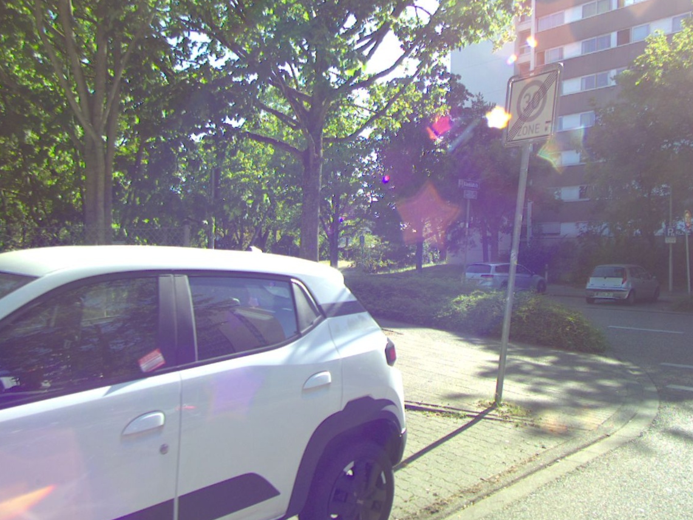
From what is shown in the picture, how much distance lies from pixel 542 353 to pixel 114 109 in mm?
6697

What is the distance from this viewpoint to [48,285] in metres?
2.11

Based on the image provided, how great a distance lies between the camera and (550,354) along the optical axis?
9.12m

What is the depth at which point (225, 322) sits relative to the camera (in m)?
3.64

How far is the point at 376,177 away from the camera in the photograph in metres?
34.7

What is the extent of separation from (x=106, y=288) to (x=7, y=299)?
0.37 m

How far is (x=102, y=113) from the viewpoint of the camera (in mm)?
6361

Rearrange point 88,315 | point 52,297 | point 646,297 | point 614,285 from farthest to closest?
point 646,297
point 614,285
point 88,315
point 52,297

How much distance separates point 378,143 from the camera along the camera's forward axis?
39842mm

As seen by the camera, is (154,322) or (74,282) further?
(154,322)

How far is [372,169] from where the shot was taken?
117 feet

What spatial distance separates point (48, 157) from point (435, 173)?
33.1 metres

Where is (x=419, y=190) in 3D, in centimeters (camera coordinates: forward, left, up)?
(4035, -468, 440)

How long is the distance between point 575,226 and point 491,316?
44.3m

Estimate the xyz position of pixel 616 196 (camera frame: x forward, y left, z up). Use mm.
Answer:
(32143, -13601, 3115)

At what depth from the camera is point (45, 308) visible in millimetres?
2037

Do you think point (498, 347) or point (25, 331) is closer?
point (25, 331)

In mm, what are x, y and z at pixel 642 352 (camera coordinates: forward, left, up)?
(10150, -4690, -1414)

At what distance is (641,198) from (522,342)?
26.2 meters

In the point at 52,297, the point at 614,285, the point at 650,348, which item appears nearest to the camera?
the point at 52,297

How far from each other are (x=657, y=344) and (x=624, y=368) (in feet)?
10.3

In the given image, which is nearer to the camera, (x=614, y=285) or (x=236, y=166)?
(x=614, y=285)

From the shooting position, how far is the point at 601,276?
2326 cm
